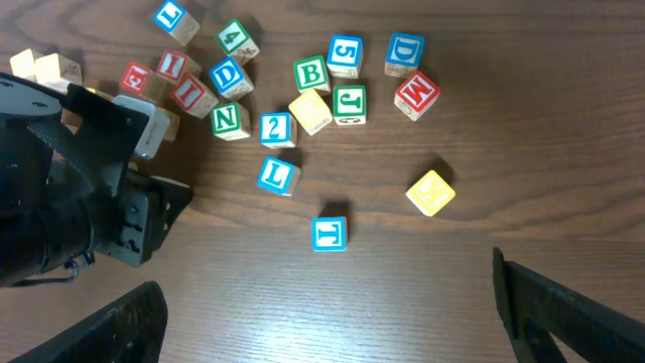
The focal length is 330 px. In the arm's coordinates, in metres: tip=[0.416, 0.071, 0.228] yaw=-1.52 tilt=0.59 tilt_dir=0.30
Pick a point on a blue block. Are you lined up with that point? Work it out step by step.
Blue block: pixel (328, 226)
Spot straight below the gripper: (359, 248)
Offset right in the image ~ -0.027 m
Offset up in the image ~ 0.021 m
Image right, in the arm's axes = (cos(yaw), sin(yaw)) = (cos(-1.52), sin(-1.52)) = (0.051, -0.999)
Image up, in the arm's axes = (-sin(yaw), cos(yaw)) = (0.999, 0.051)
Move = offset right * image right + offset up * image up = -0.027 * (0.051, -0.999) + 0.021 * (0.999, 0.051) = (0.020, 0.028) m
Target = tip + move = (0.416, 0.071) + (0.020, 0.028) = (0.436, 0.099) m
Length of the move = sqrt(0.020**2 + 0.028**2) = 0.034 m
Lined up (within 0.02 m)? 0.034 >= 0.02, so no
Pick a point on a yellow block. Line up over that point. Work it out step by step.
Yellow block: pixel (309, 110)
Spot straight below the gripper: (359, 248)
Offset right in the image ~ -0.044 m
Offset up in the image ~ 0.131 m
Image right, in the arm's axes = (cos(yaw), sin(yaw)) = (cos(-1.52), sin(-1.52)) = (0.051, -0.999)
Image up, in the arm's axes = (-sin(yaw), cos(yaw)) = (0.999, 0.051)
Move = offset right * image right + offset up * image up = -0.044 * (0.051, -0.999) + 0.131 * (0.999, 0.051) = (0.129, 0.051) m
Target = tip + move = (0.416, 0.071) + (0.129, 0.051) = (0.545, 0.122) m
Length of the move = sqrt(0.129**2 + 0.051**2) = 0.139 m
Lined up before the move (within 0.02 m)? 0.139 >= 0.02, so no
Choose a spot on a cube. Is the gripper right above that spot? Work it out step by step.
Cube: pixel (406, 44)
Spot straight below the gripper: (359, 248)
Offset right in the image ~ 0.049 m
Offset up in the image ~ 0.189 m
Image right, in the arm's axes = (cos(yaw), sin(yaw)) = (cos(-1.52), sin(-1.52)) = (0.051, -0.999)
Image up, in the arm's axes = (-sin(yaw), cos(yaw)) = (0.999, 0.051)
Move = offset right * image right + offset up * image up = 0.049 * (0.051, -0.999) + 0.189 * (0.999, 0.051) = (0.191, -0.039) m
Target = tip + move = (0.416, 0.071) + (0.191, -0.039) = (0.607, 0.032) m
Length of the move = sqrt(0.191**2 + (-0.039)**2) = 0.195 m
Lined up (within 0.02 m)? 0.195 >= 0.02, so no
